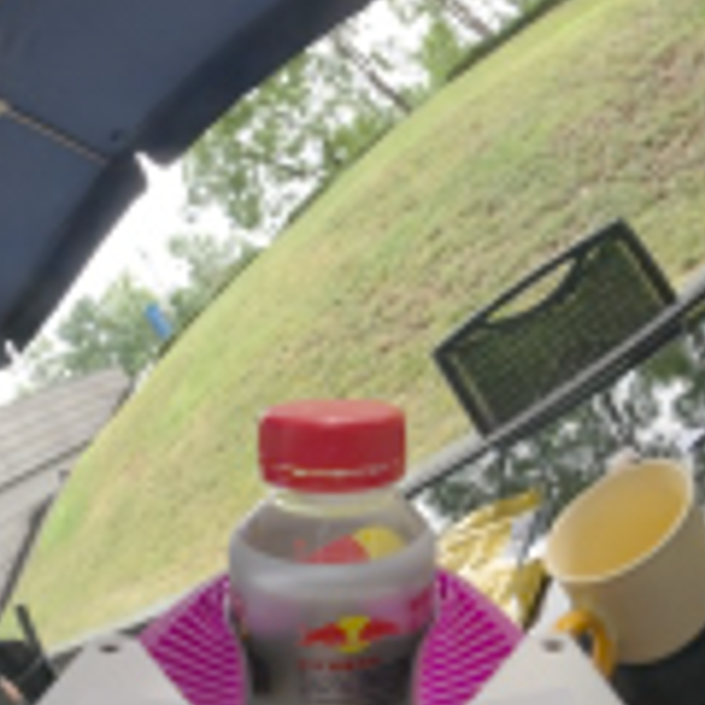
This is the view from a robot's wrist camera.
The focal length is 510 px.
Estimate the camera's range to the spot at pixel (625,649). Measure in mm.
207 mm
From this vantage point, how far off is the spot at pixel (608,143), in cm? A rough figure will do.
312 cm
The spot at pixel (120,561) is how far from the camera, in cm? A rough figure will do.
428 cm
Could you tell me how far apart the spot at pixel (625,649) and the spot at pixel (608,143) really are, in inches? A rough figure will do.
148 in
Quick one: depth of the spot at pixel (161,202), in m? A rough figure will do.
5.60 m
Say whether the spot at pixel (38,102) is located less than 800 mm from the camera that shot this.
nope
